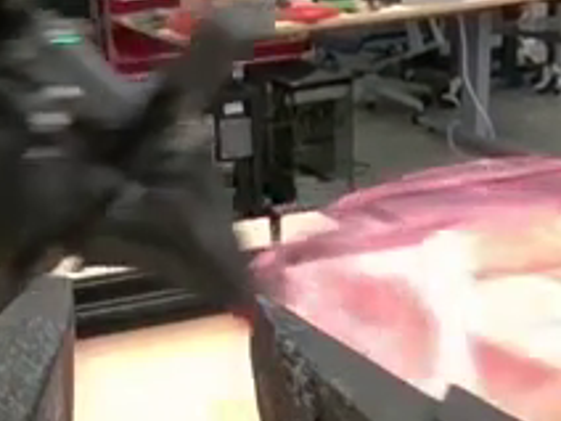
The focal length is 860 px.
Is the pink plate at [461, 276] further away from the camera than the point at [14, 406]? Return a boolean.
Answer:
true
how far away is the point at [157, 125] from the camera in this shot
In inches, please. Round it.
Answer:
approximately 13 inches
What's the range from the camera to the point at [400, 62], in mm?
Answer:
approximately 3949 millimeters
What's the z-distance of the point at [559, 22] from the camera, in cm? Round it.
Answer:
approximately 408 centimeters
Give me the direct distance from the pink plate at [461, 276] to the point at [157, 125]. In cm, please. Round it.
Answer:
approximately 17 centimeters
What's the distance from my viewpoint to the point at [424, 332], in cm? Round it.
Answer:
approximately 38 centimeters
